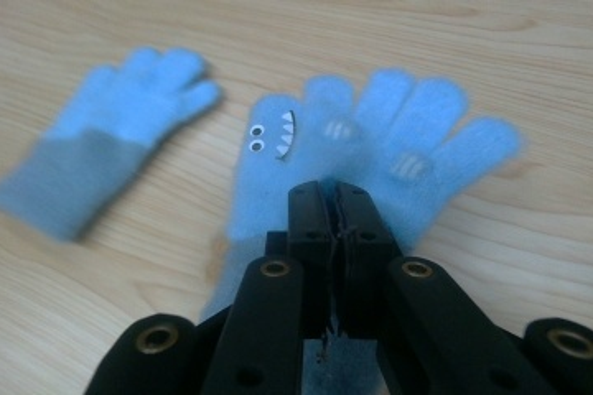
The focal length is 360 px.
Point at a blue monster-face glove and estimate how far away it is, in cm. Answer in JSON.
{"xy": [134, 102], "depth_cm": 20.1}
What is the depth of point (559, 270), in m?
0.152
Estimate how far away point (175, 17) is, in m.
0.244
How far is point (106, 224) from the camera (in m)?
0.183
